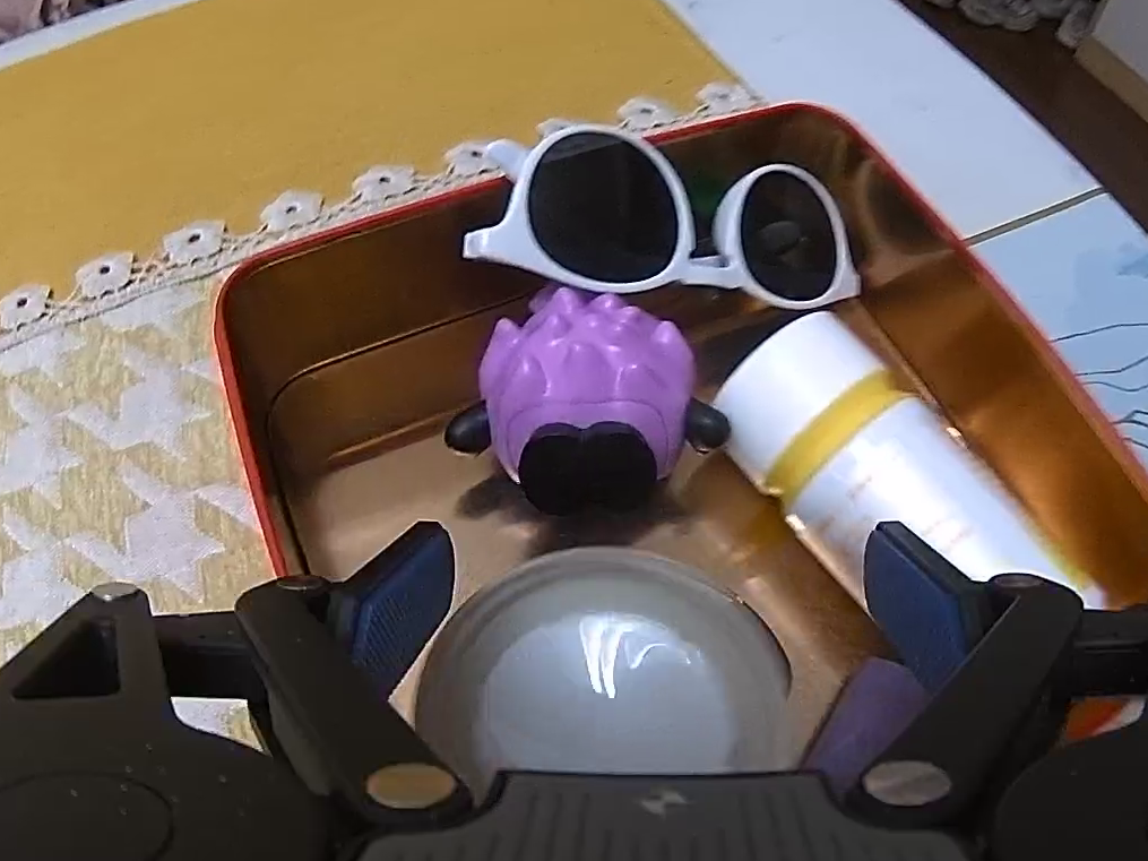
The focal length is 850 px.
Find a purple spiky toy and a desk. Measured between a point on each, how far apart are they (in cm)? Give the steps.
Purple spiky toy: pixel (590, 385), depth ≈ 19.0 cm
Desk: pixel (398, 68), depth ≈ 32.7 cm
Gap across the image ≈ 15.3 cm
Depth gap = 32.7 − 19.0 = 13.7 cm
Straight-line distance = √(gap across the image² + depth gap²) = √(15.3² + 13.7²) = 20.5 cm
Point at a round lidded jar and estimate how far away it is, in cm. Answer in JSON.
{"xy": [607, 696], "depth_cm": 13.0}
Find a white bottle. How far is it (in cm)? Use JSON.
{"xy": [851, 453], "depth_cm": 19.0}
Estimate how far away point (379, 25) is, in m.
0.34
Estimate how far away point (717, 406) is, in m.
0.21
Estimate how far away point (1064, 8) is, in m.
1.85
